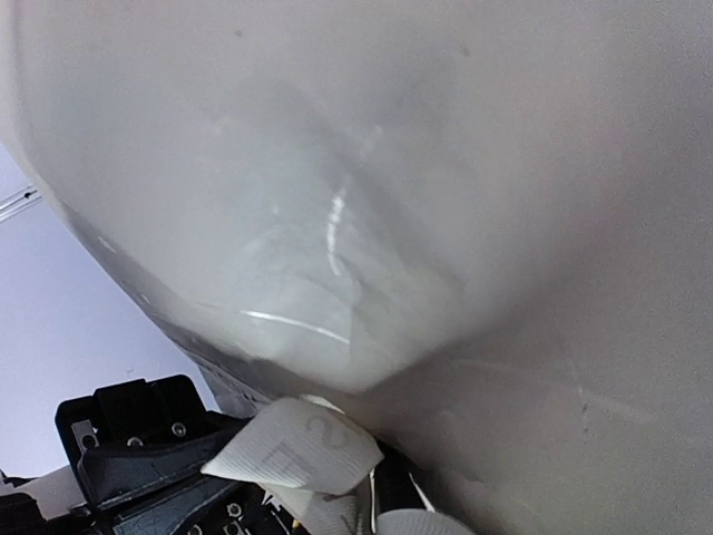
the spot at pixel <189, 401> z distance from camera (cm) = 15.6
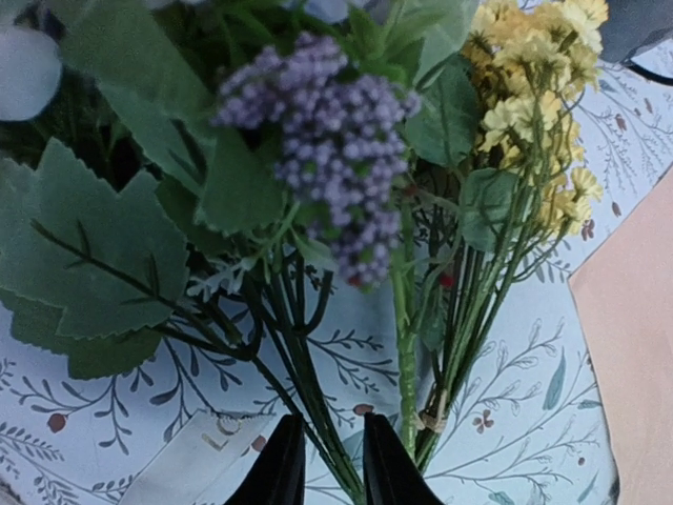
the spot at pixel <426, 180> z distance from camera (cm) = 13.4
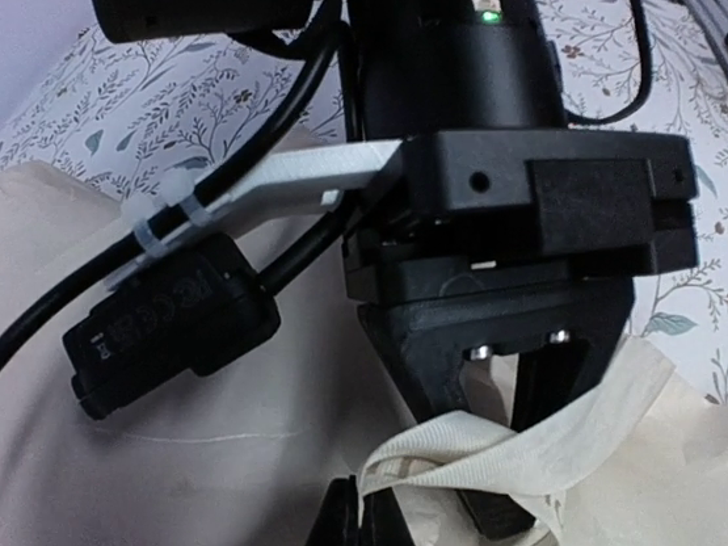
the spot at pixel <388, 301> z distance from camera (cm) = 8.7
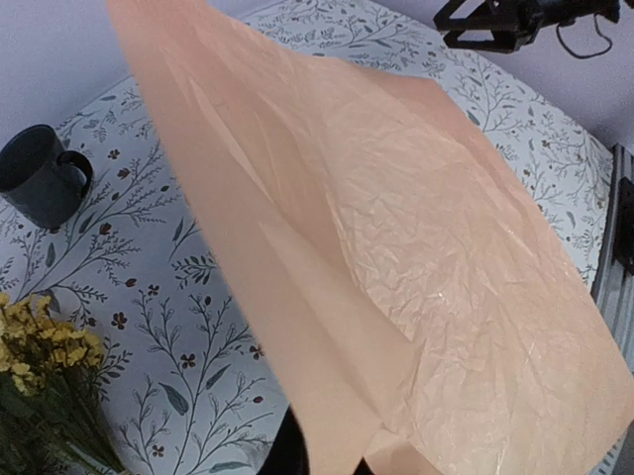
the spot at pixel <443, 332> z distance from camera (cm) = 26.5
